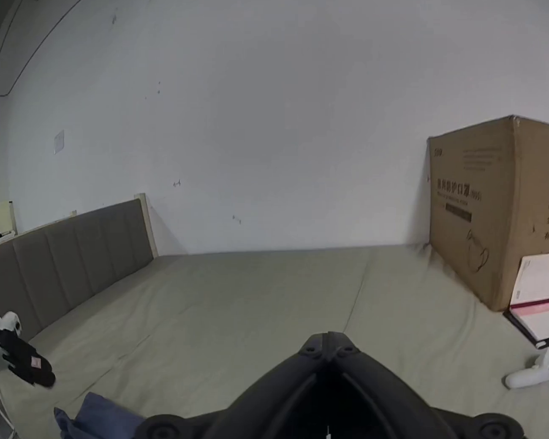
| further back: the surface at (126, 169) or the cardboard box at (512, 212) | The surface at (126, 169) |
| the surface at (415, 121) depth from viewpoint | 88 cm |
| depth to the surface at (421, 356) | 35 cm |
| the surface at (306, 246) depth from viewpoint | 113 cm |
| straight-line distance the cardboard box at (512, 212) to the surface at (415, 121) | 68 cm |
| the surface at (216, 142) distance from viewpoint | 115 cm |
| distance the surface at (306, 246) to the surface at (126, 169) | 121 cm |
